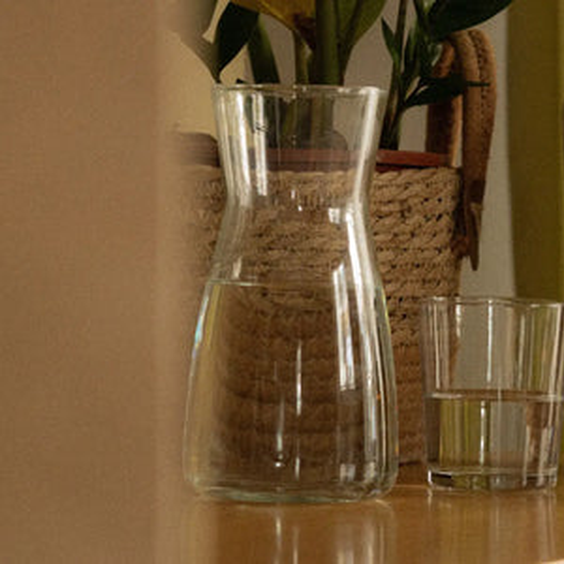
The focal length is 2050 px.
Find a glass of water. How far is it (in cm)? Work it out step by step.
Location: (493, 391)
Endpoints: (491, 489), (495, 297)
Size in pixels = √((495 − 491)² + (489 − 297)²) = 192 px
Actual size ≈ 9.6 cm
Depth = focal length × actual size ÷ size in pixels = 2050 × 9.6 ÷ 192 = 102.5 cm
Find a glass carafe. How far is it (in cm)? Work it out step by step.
Location: (294, 307)
Endpoints: (290, 499), (297, 89)
Size in pixels = √((297 − 290)² + (499 − 89)²) = 410 px
Actual size ≈ 19.3 cm
Depth = focal length × actual size ÷ size in pixels = 2050 × 19.3 ÷ 410 = 96.5 cm
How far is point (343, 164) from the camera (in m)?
0.976
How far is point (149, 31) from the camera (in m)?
0.442
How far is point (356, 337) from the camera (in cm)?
96.9
